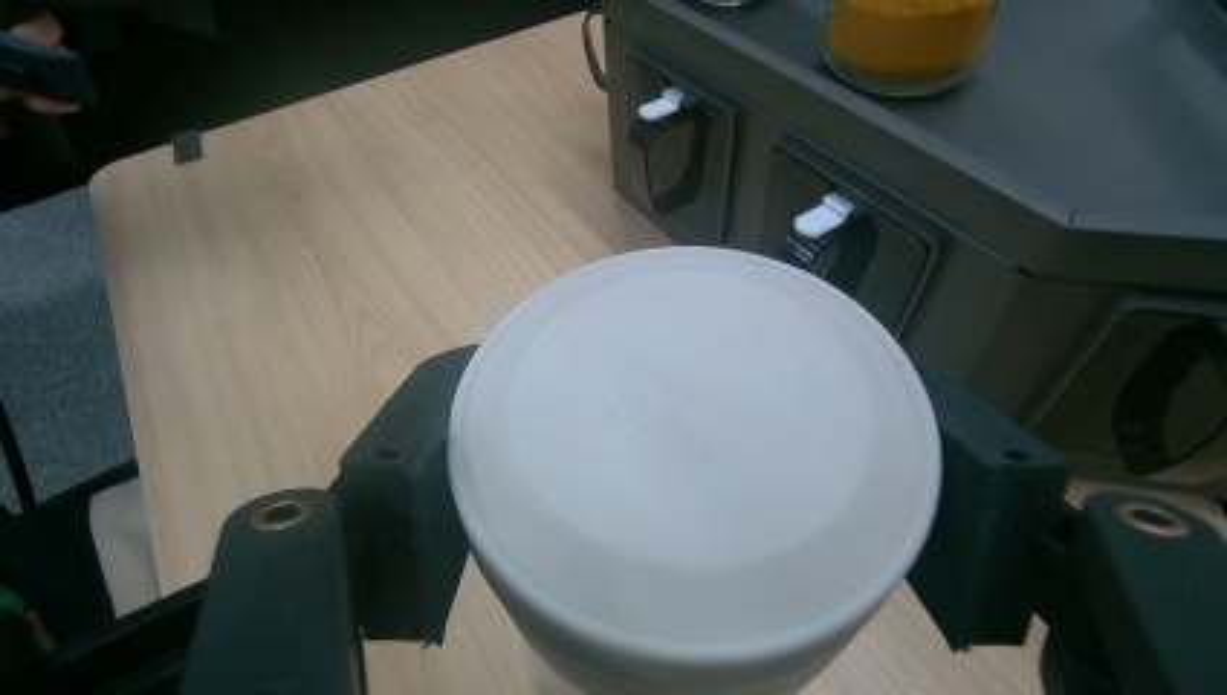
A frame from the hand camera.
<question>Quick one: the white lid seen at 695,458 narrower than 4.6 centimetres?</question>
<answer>No</answer>
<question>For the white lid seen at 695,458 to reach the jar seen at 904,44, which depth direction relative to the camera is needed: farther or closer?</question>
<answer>farther</answer>
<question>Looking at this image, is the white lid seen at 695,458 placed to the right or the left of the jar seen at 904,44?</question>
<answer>left</answer>
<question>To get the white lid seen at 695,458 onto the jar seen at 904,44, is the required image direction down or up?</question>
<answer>up</answer>
